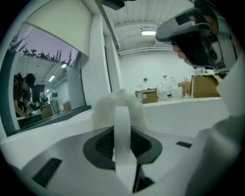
Is it more than 4 ft from the camera to point (91, 101)? (yes/no)
Answer: no
If I'm looking through this camera, how far away is point (123, 71)? Answer in a sentence.
Answer: The photo places point (123, 71) at a depth of 9.0 ft.
What's the 3D distance point (91, 101) to point (130, 65)? Answer in a sentence.
Answer: The distance from point (91, 101) to point (130, 65) is 9.0 ft.
More than 2 ft between the camera and point (150, 96)? (yes/no)
Answer: yes
